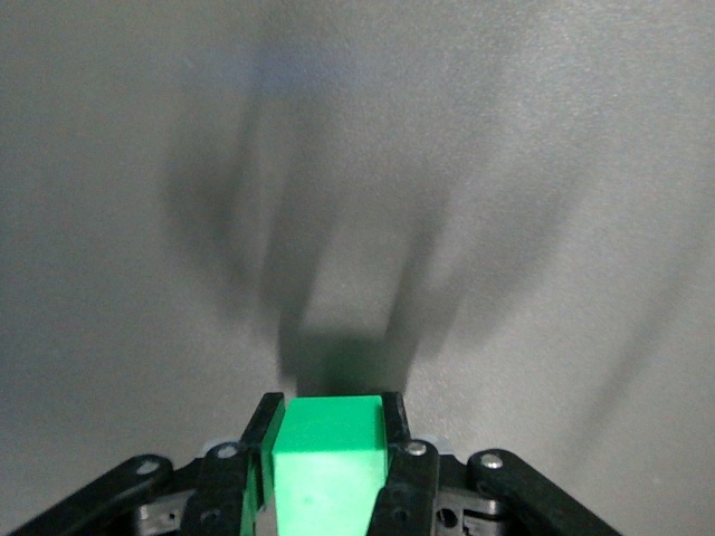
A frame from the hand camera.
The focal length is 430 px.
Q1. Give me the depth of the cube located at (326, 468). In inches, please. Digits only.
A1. 4.9

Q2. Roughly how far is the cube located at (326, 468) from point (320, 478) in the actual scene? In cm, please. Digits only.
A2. 0.4

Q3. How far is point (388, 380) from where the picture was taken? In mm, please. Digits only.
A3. 165

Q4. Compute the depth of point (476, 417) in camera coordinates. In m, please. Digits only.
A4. 0.165

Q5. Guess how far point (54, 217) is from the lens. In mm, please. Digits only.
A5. 164

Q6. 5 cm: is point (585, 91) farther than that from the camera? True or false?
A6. True

